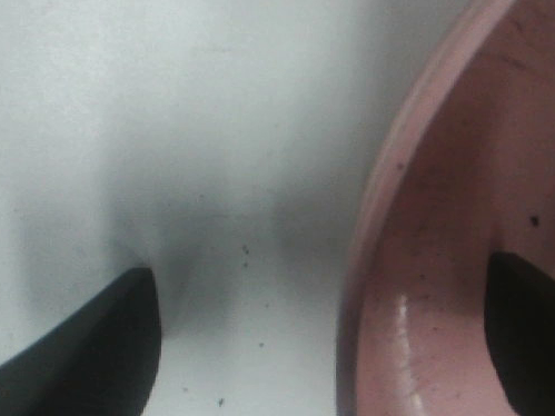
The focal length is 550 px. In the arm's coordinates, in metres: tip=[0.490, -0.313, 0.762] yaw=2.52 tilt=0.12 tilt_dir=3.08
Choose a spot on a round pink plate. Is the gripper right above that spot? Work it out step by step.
Round pink plate: at (512, 131)
Going straight down, the gripper lands at: (313, 297)
Error right in the image ~ 0.039 m
Error up in the image ~ 0.038 m
Image right, in the arm's axes = (cos(yaw), sin(yaw)) = (cos(2.52), sin(2.52)) = (-0.813, 0.582)
Image up, in the arm's axes = (-sin(yaw), cos(yaw)) = (-0.582, -0.813)
Move = error right * image right + error up * image up = 0.039 * (-0.813, 0.582) + 0.038 * (-0.582, -0.813) = (-0.054, -0.008) m
New position = tip + move = (0.490, -0.313) + (-0.054, -0.008) = (0.436, -0.321) m
Length of the move = sqrt((-0.054)**2 + (-0.008)**2) = 0.055 m
Lined up (within 0.02 m)? 0.055 >= 0.02, so no
